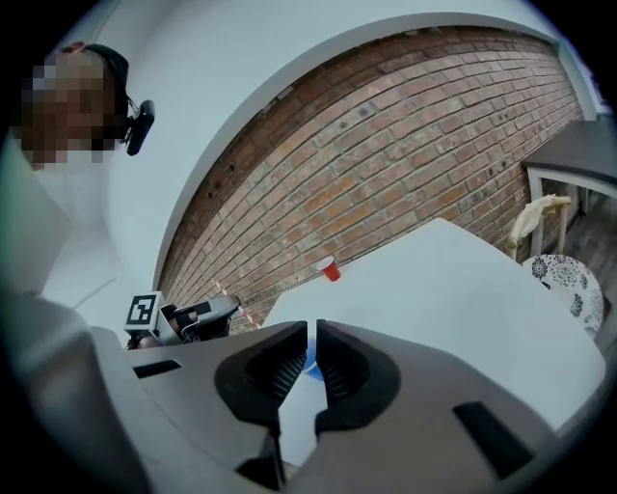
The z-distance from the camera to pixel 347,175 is 504 millimeters.
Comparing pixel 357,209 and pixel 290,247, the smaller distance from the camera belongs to pixel 357,209.
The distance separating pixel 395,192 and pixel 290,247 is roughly 503 millimeters.
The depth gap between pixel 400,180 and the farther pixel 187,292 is 678 millimeters.
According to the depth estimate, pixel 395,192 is 487 millimeters from the camera.
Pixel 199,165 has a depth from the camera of 475 millimeters.
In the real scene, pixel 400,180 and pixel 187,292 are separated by 1830 millimeters, point to point.
